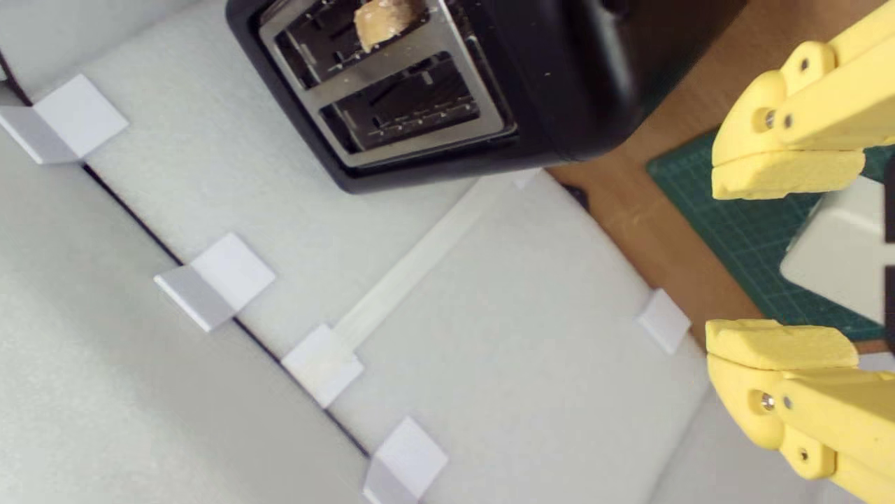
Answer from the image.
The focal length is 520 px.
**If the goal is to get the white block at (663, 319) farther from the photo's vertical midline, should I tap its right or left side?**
left

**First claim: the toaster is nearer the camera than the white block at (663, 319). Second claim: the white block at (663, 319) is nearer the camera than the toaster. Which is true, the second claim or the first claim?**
the first claim

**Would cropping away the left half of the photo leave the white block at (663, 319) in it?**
yes

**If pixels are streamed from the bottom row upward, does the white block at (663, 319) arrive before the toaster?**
yes

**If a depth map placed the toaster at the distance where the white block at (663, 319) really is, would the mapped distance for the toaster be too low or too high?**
too high

